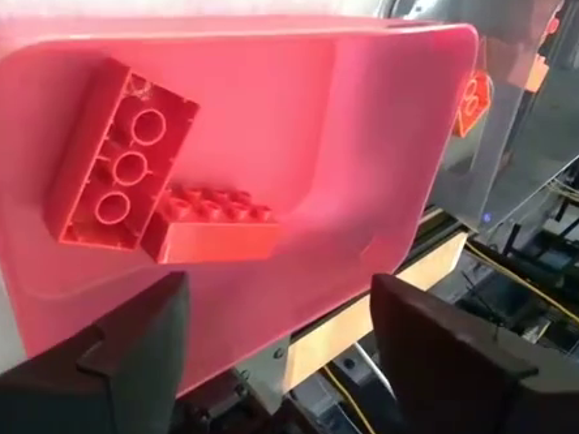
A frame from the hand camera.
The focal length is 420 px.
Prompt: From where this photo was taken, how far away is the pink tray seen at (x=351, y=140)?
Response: 9.7 inches

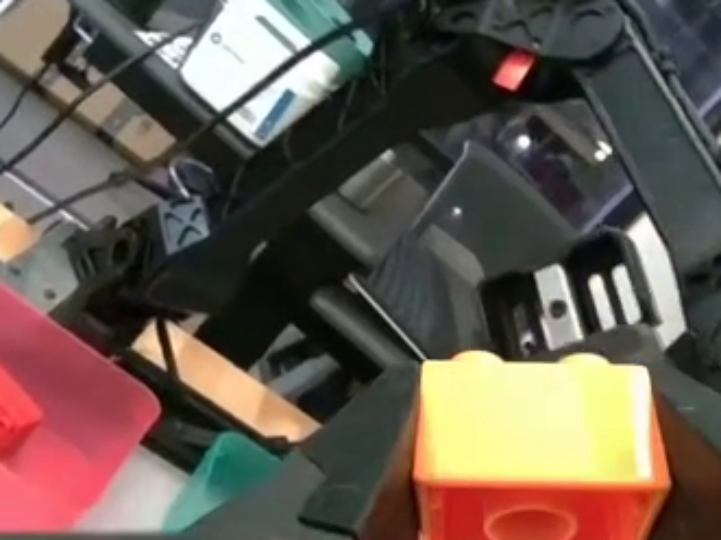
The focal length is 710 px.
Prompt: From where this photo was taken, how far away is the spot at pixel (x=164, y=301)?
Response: 19.6 inches

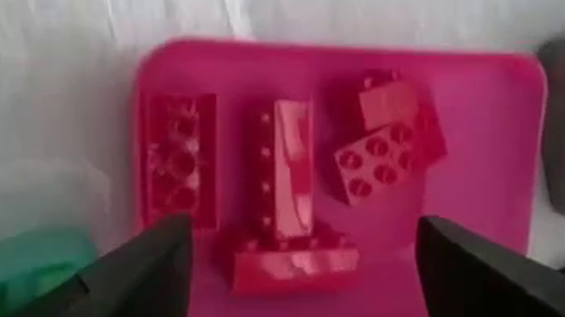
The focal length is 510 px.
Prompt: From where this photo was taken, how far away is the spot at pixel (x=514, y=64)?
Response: 9.5 inches

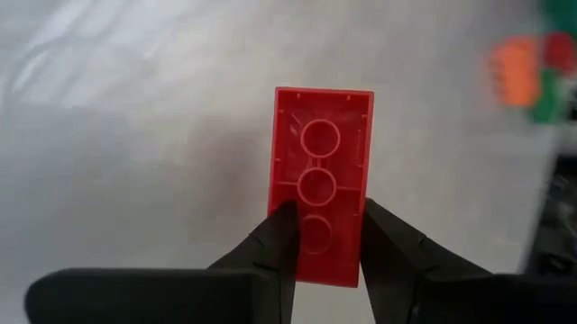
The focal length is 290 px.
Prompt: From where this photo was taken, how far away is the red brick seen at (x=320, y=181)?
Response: 3.8 inches

